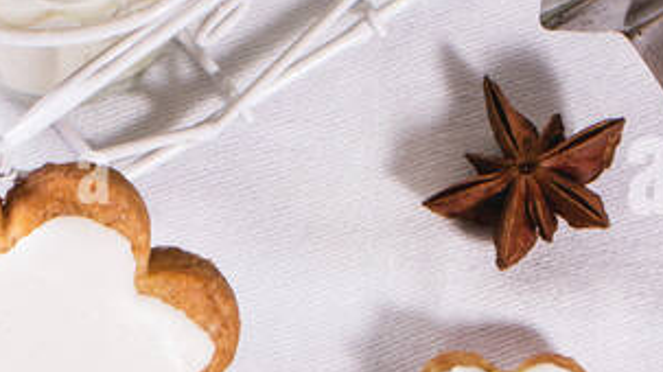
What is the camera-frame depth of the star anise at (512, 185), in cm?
87.2
